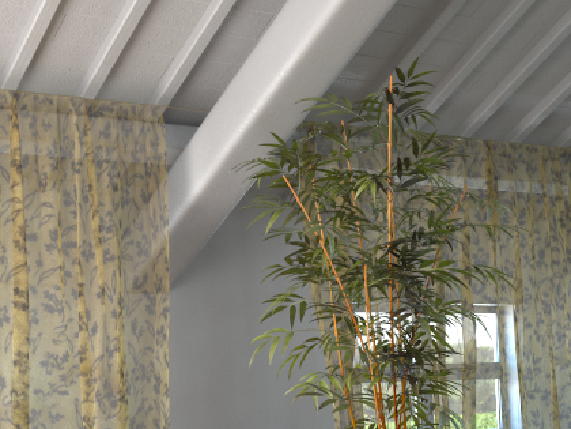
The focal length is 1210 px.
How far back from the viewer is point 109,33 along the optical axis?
5.94 metres

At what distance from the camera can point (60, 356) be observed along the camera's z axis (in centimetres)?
1149

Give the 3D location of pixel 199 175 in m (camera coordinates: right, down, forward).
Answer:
(-0.45, -0.21, 6.30)

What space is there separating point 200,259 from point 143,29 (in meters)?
1.81

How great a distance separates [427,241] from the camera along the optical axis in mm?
5407

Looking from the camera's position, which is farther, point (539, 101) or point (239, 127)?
point (539, 101)

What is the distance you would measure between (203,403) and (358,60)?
224 centimetres

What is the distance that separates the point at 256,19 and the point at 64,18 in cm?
100

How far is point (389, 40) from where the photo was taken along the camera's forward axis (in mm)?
6637

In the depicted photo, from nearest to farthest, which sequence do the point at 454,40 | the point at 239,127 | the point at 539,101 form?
the point at 239,127 → the point at 454,40 → the point at 539,101

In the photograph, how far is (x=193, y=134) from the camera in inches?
262

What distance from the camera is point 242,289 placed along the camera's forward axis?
7477 millimetres

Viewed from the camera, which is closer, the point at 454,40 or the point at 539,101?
the point at 454,40

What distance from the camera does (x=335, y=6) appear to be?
5347mm

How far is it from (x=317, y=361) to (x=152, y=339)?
404cm

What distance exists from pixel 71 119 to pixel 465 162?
391 cm

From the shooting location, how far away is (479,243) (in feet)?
39.3

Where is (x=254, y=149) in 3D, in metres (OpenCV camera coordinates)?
(-0.16, -0.33, 6.12)

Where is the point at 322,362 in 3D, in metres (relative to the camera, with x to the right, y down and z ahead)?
(0.24, 0.95, 7.73)

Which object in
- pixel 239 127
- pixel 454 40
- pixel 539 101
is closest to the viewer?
pixel 239 127

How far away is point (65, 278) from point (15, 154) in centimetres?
697

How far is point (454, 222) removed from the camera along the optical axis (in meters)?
11.7
